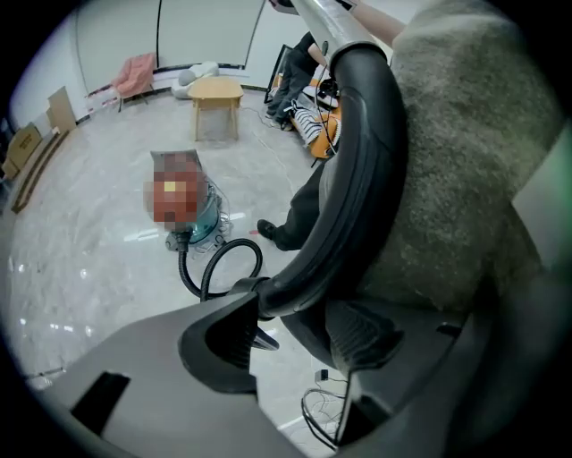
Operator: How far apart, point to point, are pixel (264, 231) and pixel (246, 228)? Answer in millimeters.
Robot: 130 millimetres
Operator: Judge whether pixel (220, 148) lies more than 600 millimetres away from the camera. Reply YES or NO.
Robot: YES
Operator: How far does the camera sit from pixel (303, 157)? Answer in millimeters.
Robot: 1405 millimetres
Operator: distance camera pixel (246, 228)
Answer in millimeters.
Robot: 879 millimetres
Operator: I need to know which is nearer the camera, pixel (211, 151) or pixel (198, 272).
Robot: pixel (198, 272)
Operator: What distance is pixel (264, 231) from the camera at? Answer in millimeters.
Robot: 853 millimetres
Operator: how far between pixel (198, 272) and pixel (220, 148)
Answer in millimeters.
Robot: 1111 millimetres
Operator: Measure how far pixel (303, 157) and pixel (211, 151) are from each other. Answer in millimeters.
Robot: 948 millimetres
